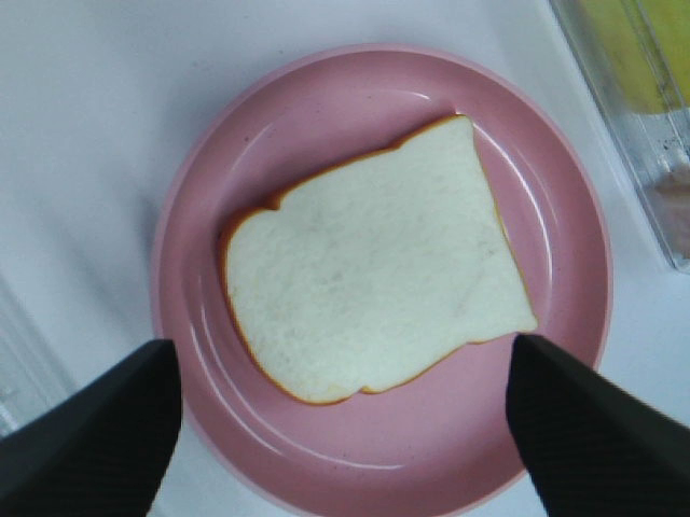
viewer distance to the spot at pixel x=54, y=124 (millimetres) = 221
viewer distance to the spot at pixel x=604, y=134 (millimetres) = 293
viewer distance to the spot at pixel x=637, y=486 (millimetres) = 74
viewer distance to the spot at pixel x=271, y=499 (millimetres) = 220
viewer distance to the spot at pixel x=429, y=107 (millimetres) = 248
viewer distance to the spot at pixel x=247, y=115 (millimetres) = 217
